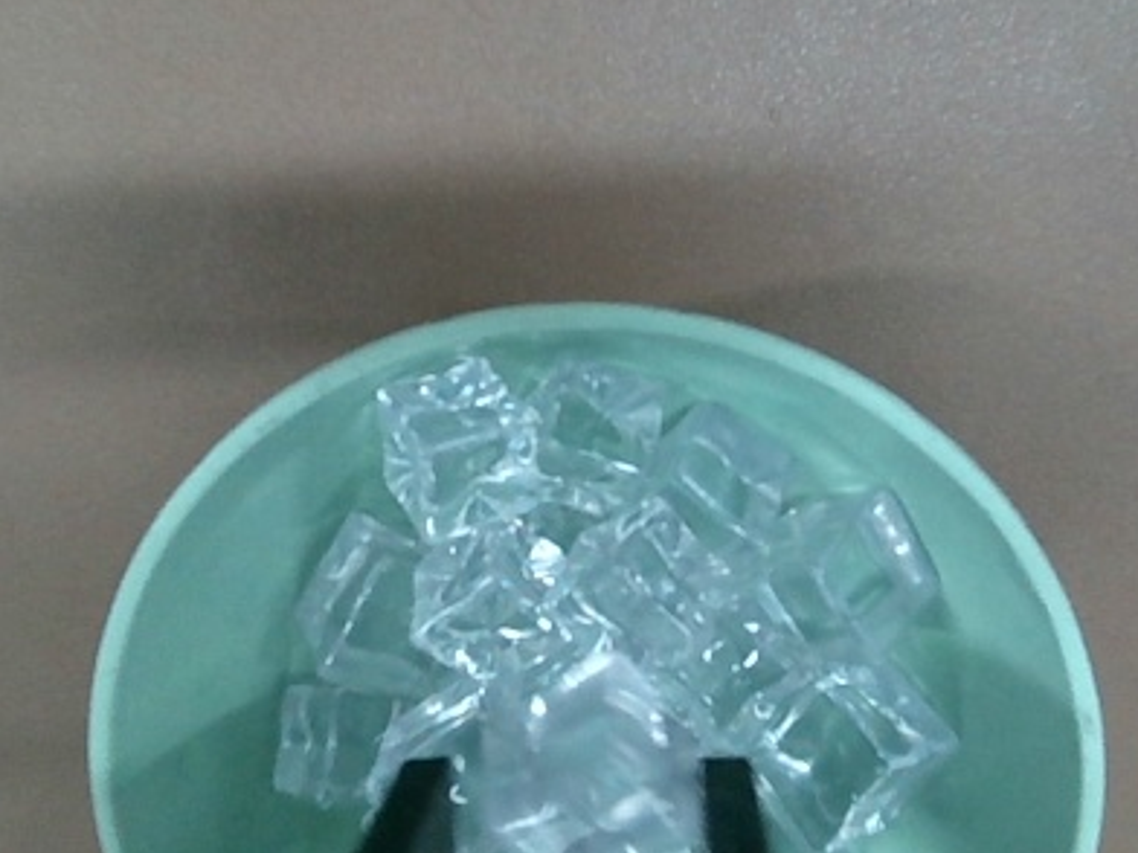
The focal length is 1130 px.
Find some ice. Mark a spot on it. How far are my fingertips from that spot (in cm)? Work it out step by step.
Where the fingertips would meet: pixel (574, 819), depth ≈ 16.4 cm
Ice: pixel (361, 593), depth ≈ 17.4 cm
Forward = object depth - fingertip depth = 17.4 - 16.4 = 1.0 cm
Right of the fingertips ≈ -3.4 cm
Down from the fingertips ≈ -3.1 cm
Distance = √(forward² + right² + down²) = √(1.0² + (-3.4)² + (-3.1)²) = 4.7 cm
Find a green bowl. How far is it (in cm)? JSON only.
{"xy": [198, 839], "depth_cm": 16.7}
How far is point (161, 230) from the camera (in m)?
0.189
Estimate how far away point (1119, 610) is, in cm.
20.0
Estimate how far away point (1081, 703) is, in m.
0.147
